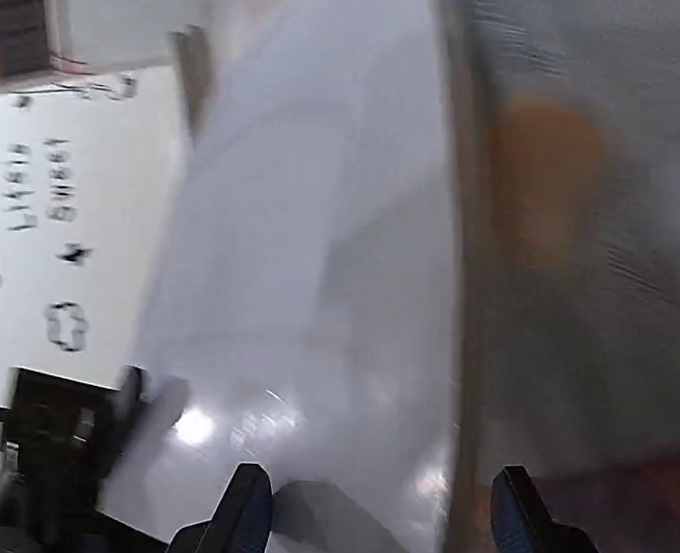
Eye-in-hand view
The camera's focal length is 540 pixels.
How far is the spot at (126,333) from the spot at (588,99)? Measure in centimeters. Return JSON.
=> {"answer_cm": 171.6}
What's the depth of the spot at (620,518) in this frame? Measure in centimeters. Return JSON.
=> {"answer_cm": 10.8}
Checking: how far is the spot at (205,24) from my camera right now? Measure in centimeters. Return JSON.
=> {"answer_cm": 49.5}
